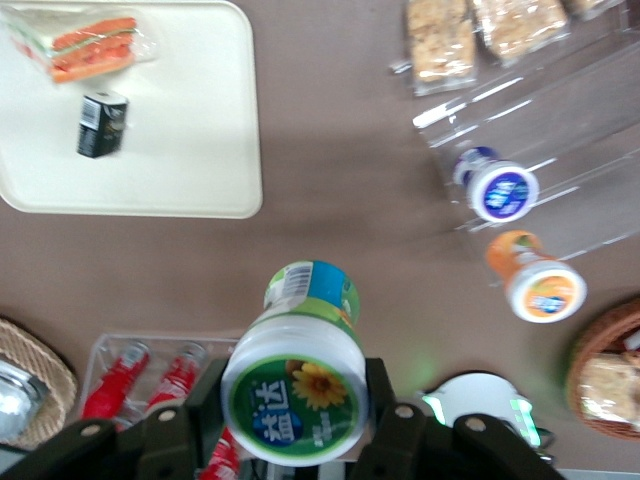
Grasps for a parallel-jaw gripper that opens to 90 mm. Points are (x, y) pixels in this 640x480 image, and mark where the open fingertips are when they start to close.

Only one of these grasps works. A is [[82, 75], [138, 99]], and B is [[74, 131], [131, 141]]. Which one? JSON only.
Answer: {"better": "B", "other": "slips"}

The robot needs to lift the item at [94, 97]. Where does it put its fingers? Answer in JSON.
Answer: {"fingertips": [[79, 110], [131, 134]]}

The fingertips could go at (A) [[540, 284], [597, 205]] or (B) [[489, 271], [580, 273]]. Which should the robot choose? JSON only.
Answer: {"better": "B", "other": "finger_hits_object"}

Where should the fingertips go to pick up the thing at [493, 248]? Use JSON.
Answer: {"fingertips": [[495, 301], [573, 252]]}

